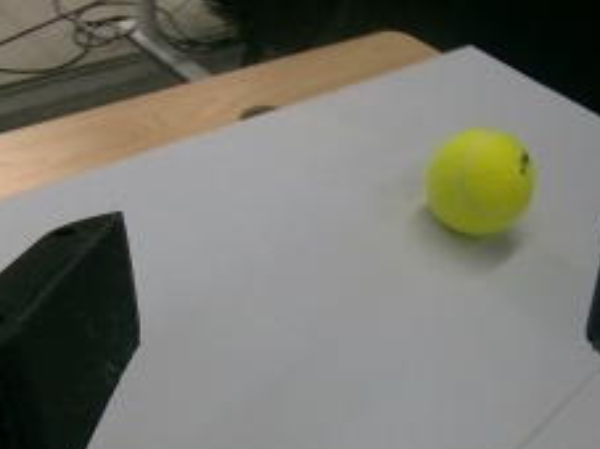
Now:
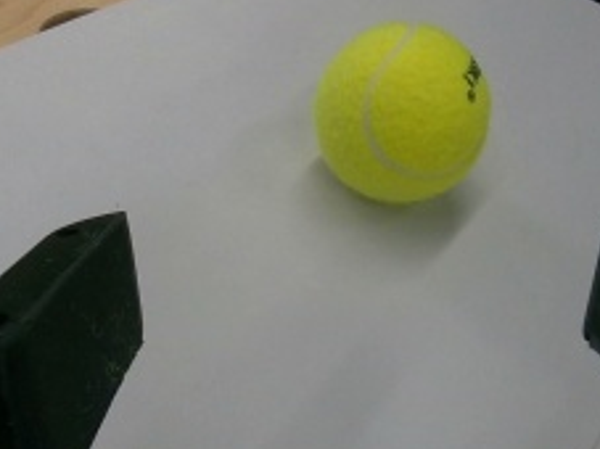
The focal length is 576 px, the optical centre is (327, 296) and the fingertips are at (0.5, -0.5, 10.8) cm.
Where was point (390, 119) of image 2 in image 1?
[474, 180]
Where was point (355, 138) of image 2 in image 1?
[451, 189]
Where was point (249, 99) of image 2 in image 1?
[379, 167]
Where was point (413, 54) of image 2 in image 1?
[490, 145]
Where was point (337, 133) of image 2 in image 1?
[440, 186]
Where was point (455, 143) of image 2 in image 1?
[512, 197]
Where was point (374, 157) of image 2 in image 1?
[462, 201]
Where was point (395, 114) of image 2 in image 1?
[477, 177]
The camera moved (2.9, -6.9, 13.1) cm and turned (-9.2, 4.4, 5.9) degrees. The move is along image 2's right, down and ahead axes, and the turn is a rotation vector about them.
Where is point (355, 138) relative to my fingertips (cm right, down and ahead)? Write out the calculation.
Match in image 1: (451, 189)
Lens distortion: small
Without the rotation = (451, 189) rotated by (9.2, -4.4, -5.9) degrees = (393, 81)
Disparity in y = 81 - 138 = -57 px
Pixels from centre = 81 - 296 = -215 px
Depth = (focal length * move down - pixels from centre * move ahead) / disparity = (576 * (-6.9) - (-215) * 13.1) / (-57) = (-3974.4 - (-2816.5)) / (-57) = -1157.9 / (-57) = 20.3 cm
Right of the camera = (x - centre x) * depth / focal length = (355 - 327) * 20.3 / 576 = 1.0 cm
Down from the camera = (y - centre y) * depth / focal length = (138 - 296) * 20.3 / 576 = -5.6 cm
Offset = (right, down, depth) - fingertips = (1.0, -5.6, 20.3) - (0.5, -0.5, 10.8) = (0.5, -5.1, 9.5) cm
Between the fingers? no
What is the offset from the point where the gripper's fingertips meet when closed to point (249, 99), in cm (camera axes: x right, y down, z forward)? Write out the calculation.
Match in image 1: (379, 167)
Lens distortion: small
Without the rotation = (379, 167) rotated by (9.2, -4.4, -5.9) degrees = (317, 63)
Disparity in x = 317 - 249 = 68 px
Pixels from centre = 317 - 327 = -10 px
Depth = (focal length * move right - pixels from centre * move ahead) / disparity = (576 * 2.9 - (-10) * 13.1) / 68 = (1670.4 - (-131)) / 68 = 1801.4 / 68 = 26.5 cm
Right of the camera = (x - centre x) * depth / focal length = (249 - 327) * 26.5 / 576 = -3.6 cm
Down from the camera = (y - centre y) * depth / focal length = (99 - 296) * 26.5 / 576 = -9.1 cm
Offset = (right, down, depth) - fingertips = (-3.6, -9.1, 26.5) - (0.5, -0.5, 10.8) = (-4.1, -8.6, 15.7) cm
Between the fingers? no
